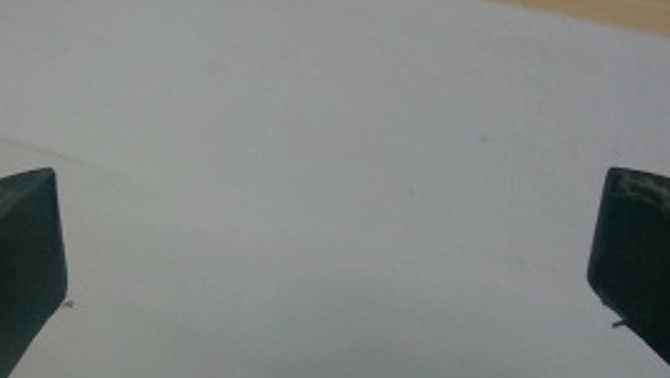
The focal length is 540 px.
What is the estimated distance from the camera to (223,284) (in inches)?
8.12

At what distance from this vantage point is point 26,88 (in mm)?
262

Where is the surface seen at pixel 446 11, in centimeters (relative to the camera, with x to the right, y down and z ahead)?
(6.6, -10.7, 32.9)

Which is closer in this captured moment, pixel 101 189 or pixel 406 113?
pixel 101 189

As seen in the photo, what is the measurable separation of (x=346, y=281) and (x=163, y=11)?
203 mm

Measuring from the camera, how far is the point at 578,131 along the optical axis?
10.81 inches

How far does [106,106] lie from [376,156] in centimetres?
13.5

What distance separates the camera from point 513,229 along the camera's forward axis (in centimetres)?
23.6

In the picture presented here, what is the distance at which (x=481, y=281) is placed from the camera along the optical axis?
0.219 m

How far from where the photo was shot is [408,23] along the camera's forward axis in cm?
31.9

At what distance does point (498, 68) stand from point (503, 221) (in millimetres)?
101

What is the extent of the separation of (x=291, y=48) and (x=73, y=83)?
118 mm

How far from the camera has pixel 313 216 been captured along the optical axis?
23.0 centimetres

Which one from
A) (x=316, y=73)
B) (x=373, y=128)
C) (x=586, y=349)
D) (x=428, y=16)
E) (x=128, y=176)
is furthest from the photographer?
(x=428, y=16)

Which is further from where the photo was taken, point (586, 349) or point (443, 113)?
point (443, 113)

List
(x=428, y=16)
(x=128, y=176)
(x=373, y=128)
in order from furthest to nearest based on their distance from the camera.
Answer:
(x=428, y=16) > (x=373, y=128) > (x=128, y=176)

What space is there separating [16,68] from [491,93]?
0.825ft

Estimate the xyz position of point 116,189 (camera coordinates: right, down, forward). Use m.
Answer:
(-0.095, 0.000, 0.228)

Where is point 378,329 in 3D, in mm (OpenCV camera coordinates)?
(15, 50, 203)

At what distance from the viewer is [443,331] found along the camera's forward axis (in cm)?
20.5

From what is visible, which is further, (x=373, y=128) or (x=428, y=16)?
(x=428, y=16)

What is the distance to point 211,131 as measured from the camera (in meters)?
0.254

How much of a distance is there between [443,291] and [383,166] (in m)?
0.063
